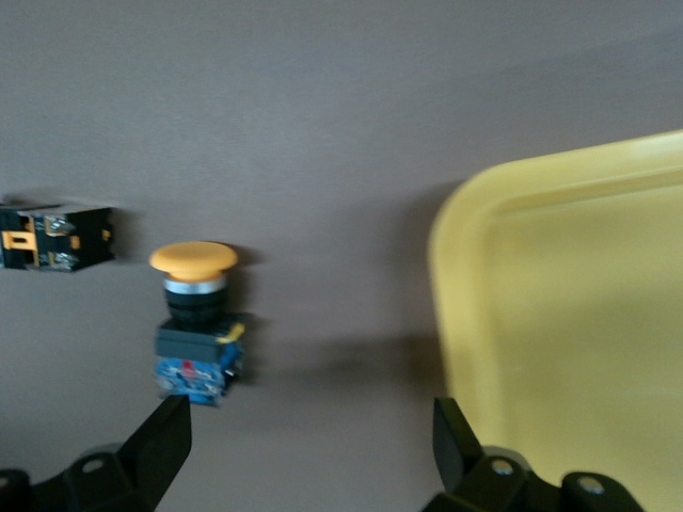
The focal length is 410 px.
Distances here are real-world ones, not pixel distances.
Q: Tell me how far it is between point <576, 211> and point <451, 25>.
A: 4.0 inches
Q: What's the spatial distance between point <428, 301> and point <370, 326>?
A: 1.3 inches
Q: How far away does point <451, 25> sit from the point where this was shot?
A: 7.1 inches
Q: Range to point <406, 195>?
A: 7.8 inches
